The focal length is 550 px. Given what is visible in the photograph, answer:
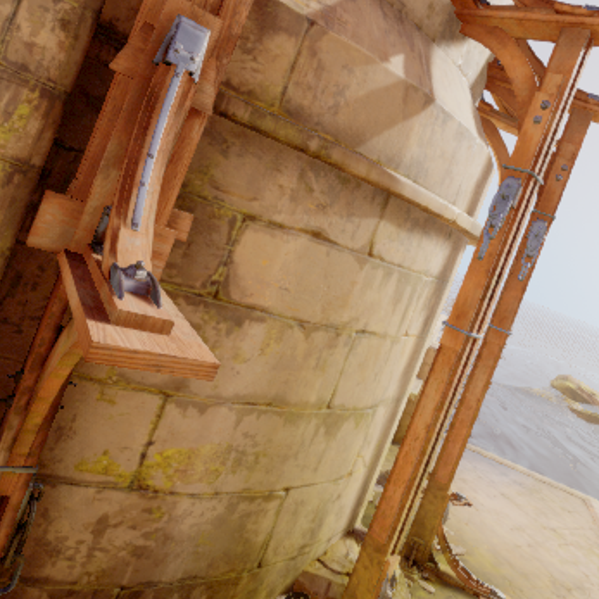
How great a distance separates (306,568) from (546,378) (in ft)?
136

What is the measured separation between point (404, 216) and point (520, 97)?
1.27 metres

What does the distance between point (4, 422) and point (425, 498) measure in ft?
12.9

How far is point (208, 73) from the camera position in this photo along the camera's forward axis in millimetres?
2622

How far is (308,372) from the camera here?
13.0ft

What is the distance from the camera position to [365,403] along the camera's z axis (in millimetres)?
4520

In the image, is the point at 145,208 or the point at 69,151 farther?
the point at 69,151

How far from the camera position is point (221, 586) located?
13.7ft

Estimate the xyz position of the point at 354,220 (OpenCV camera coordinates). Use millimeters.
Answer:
(397, -554, 3729)

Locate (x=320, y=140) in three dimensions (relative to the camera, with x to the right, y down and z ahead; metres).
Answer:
(0.14, -0.97, 3.29)

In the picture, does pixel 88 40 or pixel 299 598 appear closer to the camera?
pixel 88 40

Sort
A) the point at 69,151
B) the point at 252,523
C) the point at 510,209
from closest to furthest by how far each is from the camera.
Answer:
the point at 69,151 < the point at 510,209 < the point at 252,523

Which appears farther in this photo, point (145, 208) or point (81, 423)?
point (81, 423)

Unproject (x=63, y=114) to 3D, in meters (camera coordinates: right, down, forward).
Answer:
(-1.14, -0.93, 2.87)

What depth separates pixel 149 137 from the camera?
97.0 inches

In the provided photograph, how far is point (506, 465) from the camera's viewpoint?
963 cm

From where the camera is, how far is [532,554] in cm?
672

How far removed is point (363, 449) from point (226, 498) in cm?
137

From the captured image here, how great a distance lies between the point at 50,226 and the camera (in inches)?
102

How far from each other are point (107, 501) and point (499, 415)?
2330cm

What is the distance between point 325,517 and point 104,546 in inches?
68.6

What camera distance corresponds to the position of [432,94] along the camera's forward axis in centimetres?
375

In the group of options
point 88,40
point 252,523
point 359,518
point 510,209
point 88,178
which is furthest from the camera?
point 359,518
